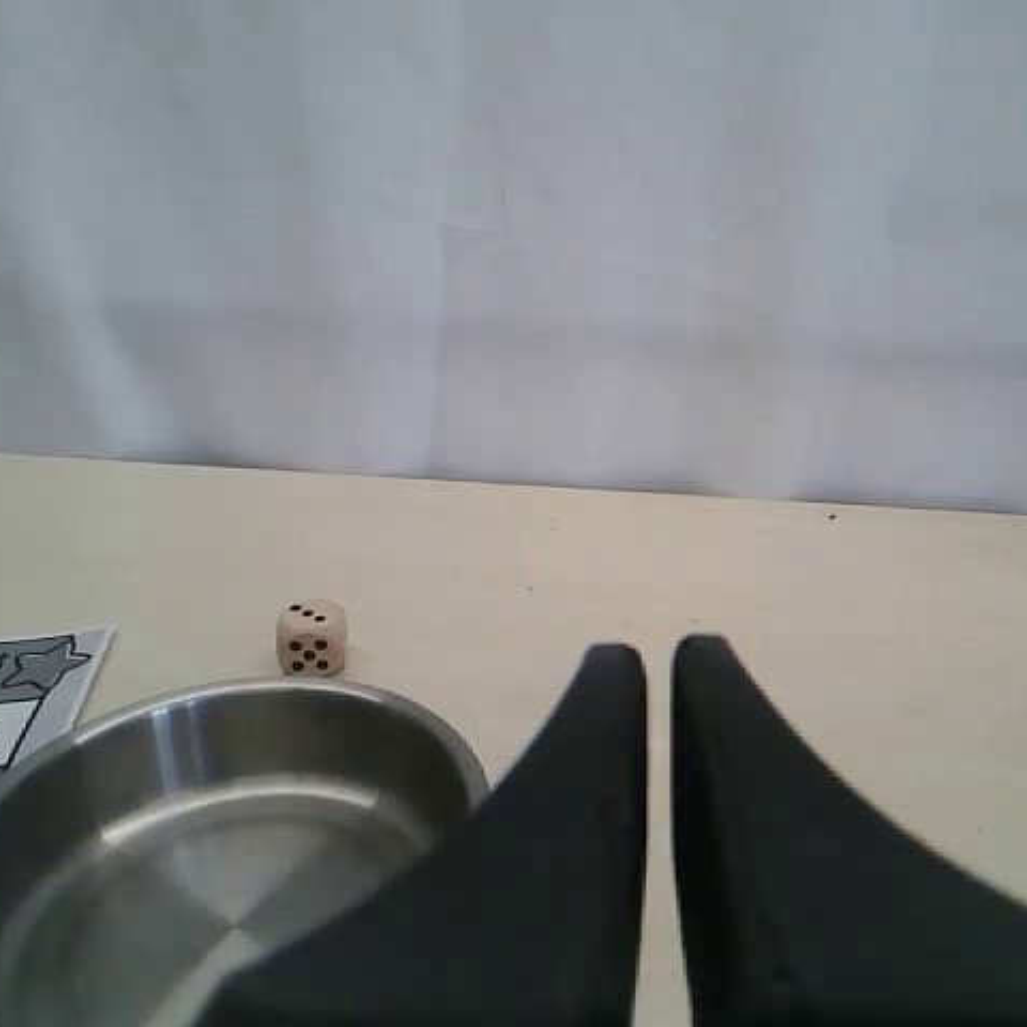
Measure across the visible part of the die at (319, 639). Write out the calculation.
Actual size: about 3.1 cm
Edges: (277, 639), (345, 639)
Apparent size = 345 - 277 = 68 px
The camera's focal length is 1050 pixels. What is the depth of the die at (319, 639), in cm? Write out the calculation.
Depth = focal length * actual size / apparent size = 1050 * 3.1 / 68 = 47.9 cm
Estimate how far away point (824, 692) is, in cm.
51.5
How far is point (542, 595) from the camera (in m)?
0.588
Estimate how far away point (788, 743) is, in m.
0.090
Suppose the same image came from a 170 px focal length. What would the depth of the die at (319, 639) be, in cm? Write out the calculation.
Depth = focal length * actual size / apparent size = 170 * 3.1 / 68 = 7.8 cm
